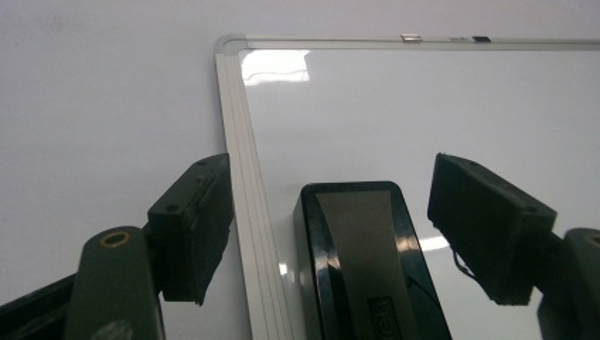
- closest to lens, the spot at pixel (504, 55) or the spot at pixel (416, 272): The spot at pixel (416, 272)
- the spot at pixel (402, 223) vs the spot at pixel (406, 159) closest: The spot at pixel (402, 223)
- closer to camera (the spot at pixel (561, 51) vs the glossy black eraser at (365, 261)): The glossy black eraser at (365, 261)
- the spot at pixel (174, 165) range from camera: 17.6 cm
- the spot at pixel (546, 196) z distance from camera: 20.0 cm
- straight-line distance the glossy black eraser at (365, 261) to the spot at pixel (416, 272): 2.1 cm
